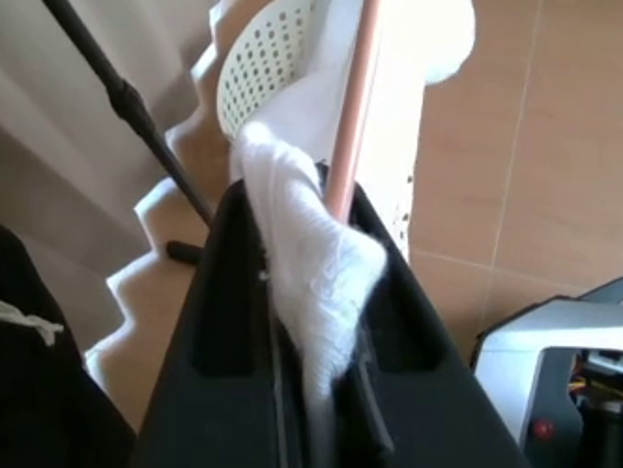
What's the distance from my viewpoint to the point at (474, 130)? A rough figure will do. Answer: ~1.47 meters
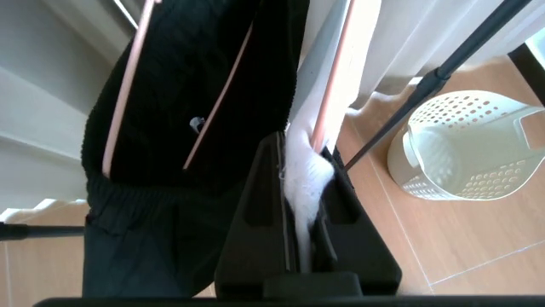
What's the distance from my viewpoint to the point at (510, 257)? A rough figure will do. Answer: ~1.05 meters
